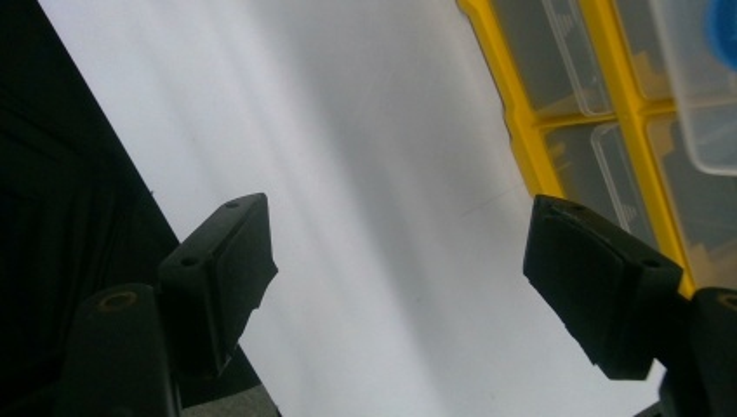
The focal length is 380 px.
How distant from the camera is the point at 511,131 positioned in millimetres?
310

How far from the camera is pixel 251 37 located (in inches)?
10.81

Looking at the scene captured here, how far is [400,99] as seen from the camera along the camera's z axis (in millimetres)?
303

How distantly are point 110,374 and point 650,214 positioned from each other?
0.886 ft

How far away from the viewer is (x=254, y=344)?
0.307 m

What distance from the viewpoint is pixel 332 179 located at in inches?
11.84

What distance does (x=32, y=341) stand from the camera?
0.330 metres

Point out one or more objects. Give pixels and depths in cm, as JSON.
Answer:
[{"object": "organiser", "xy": [555, 148], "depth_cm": 29.1}]

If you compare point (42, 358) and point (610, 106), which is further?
point (42, 358)

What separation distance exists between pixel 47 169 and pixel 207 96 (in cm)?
18.1

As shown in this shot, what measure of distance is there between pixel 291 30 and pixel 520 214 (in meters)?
0.245

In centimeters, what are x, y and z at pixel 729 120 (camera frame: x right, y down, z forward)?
(16.1, -3.9, 16.7)

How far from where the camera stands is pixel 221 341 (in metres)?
0.074

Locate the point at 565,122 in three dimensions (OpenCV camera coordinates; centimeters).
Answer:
(13.6, -5.9, 25.9)

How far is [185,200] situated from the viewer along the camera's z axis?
28.1 cm

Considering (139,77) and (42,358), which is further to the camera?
(42,358)

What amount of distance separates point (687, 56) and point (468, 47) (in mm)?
163
